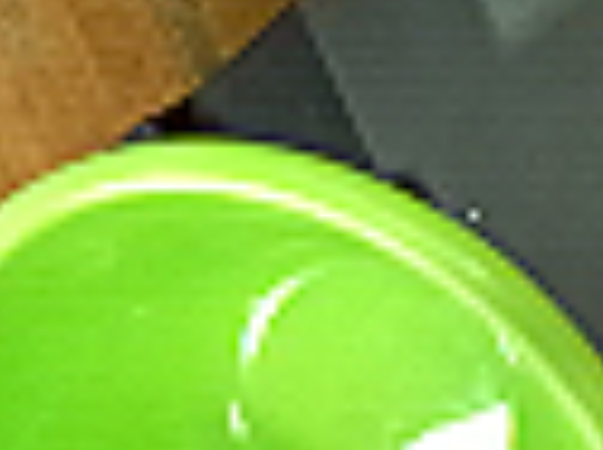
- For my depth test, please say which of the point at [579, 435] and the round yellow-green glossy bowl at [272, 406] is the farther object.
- The round yellow-green glossy bowl at [272, 406]
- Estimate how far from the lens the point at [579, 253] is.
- About 546 mm
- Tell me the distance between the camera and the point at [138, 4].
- About 1173 mm
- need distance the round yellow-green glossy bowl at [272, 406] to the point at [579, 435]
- About 63 mm
